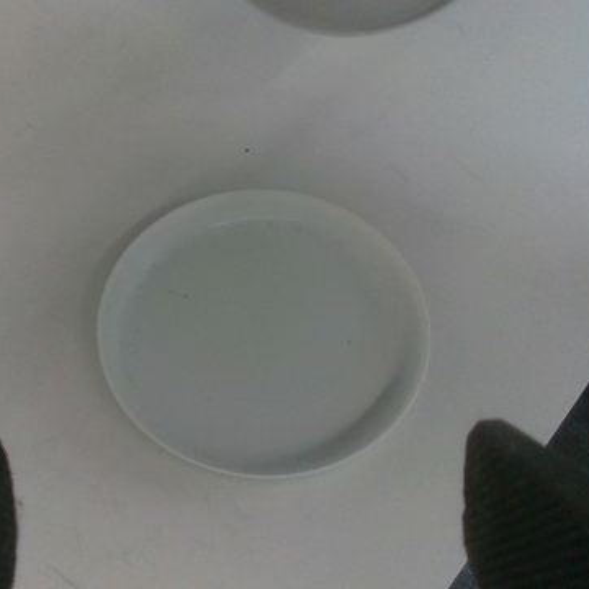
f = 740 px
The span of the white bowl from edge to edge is 18.9 cm.
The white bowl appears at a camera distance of 44.3 cm.
